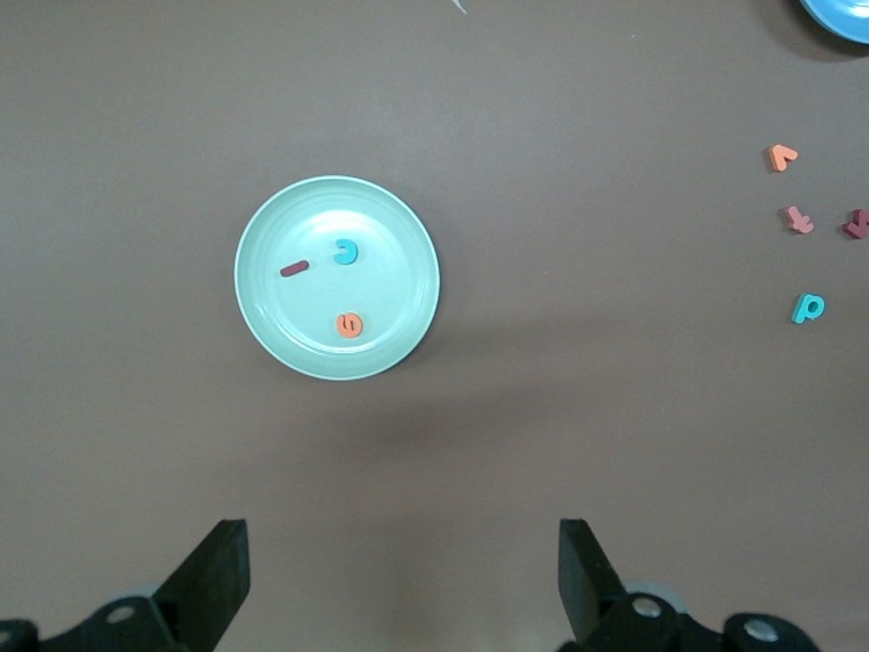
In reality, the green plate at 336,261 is 7.7 inches wide.
